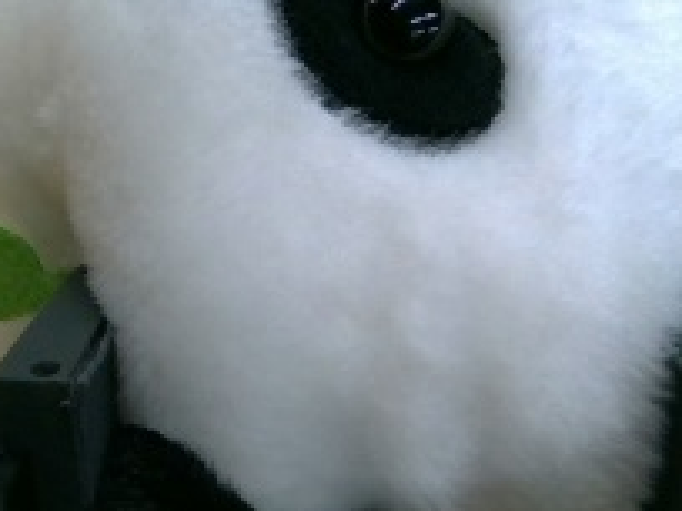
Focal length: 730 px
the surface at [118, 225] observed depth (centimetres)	9.2
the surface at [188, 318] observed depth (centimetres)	9.2
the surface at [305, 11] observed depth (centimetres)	9.1
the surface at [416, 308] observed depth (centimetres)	8.9
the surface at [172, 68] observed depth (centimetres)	9.0
